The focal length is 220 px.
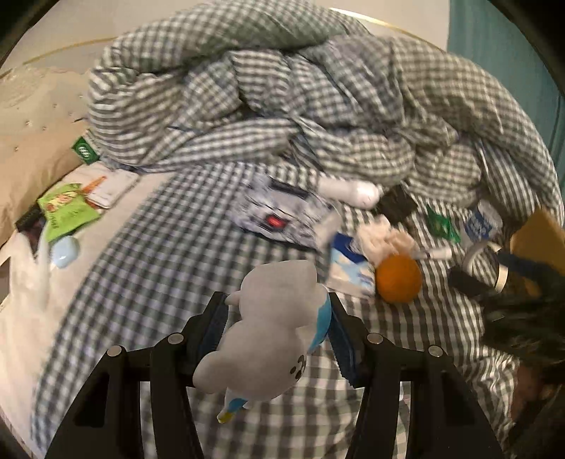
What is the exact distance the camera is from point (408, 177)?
38.8cm

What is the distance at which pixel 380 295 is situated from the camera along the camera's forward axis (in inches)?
8.48

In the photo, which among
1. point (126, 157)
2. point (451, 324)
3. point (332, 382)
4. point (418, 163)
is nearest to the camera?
point (332, 382)

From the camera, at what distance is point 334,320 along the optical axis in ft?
0.31

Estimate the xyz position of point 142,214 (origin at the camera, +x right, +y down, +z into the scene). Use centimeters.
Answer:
(-19.1, -3.9, 27.2)

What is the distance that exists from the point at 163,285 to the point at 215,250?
0.239ft

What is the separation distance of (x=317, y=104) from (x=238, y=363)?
0.41 metres

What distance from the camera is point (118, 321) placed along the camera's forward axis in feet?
0.55

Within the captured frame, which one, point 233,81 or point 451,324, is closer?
point 451,324

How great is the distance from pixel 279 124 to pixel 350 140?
138mm

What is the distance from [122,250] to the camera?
0.22 m

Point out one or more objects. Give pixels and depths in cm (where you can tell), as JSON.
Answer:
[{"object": "orange ball", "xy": [398, 279], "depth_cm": 19.5}, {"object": "crumpled checked duvet", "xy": [283, 99], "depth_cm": 34.2}, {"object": "teal curtain", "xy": [512, 42]}, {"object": "beige pillow", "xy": [32, 141]}, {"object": "green snack packet", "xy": [65, 212]}, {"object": "pale blue case", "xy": [65, 251]}]

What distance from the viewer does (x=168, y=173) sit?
372 millimetres

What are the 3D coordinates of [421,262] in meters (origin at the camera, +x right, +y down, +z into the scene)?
(0.206, 0.029, 0.255)

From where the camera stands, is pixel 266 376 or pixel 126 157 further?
pixel 126 157

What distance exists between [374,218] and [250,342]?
0.989ft

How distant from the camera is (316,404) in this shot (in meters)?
0.14

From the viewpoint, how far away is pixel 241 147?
0.35 m
